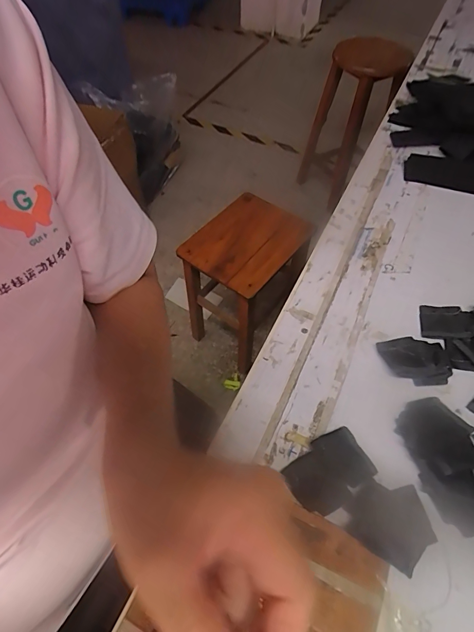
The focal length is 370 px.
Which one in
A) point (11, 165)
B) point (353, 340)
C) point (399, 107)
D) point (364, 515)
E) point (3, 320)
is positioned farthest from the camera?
point (399, 107)

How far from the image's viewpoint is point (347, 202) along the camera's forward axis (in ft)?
2.01

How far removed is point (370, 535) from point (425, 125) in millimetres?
733

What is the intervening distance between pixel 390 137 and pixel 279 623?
0.81m

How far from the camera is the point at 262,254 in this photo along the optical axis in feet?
3.11

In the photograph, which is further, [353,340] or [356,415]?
[353,340]

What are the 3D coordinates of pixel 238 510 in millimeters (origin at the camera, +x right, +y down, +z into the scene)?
(1, 76, 144)

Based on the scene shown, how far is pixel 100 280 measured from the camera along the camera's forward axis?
264 mm

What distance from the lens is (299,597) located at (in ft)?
0.42

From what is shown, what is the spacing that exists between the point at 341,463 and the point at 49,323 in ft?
0.95

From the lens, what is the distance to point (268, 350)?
17.31 inches

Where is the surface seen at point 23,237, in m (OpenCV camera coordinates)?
(-0.109, -0.041, 0.190)

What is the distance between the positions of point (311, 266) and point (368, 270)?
0.08m

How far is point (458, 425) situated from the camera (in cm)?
36.9

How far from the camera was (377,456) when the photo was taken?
0.36 meters

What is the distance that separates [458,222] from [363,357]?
0.32m

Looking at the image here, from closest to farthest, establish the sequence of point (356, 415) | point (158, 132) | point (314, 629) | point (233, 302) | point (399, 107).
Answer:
point (314, 629) → point (356, 415) → point (399, 107) → point (233, 302) → point (158, 132)

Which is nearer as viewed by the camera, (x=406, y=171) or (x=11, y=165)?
(x=11, y=165)

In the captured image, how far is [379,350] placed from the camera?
43.4 centimetres

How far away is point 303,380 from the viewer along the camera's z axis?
414 millimetres

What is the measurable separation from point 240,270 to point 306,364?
528 mm

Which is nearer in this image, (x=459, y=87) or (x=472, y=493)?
(x=472, y=493)

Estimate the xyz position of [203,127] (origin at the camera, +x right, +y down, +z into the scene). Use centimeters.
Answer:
(-21.7, -123.8, 241.8)
